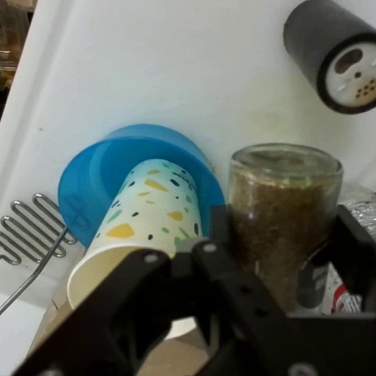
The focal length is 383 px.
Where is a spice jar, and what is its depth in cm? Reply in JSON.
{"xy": [282, 209], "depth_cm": 13.4}
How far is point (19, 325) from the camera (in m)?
0.394
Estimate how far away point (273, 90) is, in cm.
27.0
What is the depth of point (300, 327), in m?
0.092
